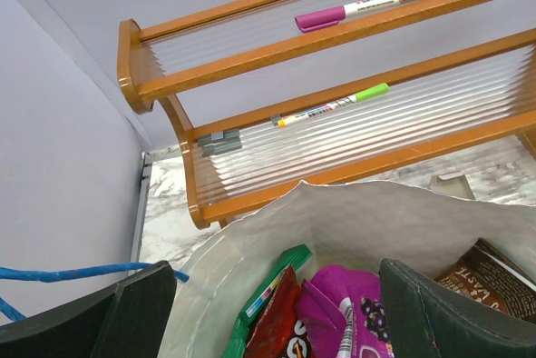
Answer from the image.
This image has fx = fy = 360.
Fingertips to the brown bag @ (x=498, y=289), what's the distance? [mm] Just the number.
223
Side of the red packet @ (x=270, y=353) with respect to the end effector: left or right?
left
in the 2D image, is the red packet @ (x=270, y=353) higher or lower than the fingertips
Lower.
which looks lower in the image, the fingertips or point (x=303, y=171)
The fingertips.
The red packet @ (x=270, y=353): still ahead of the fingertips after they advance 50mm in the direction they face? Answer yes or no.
No.
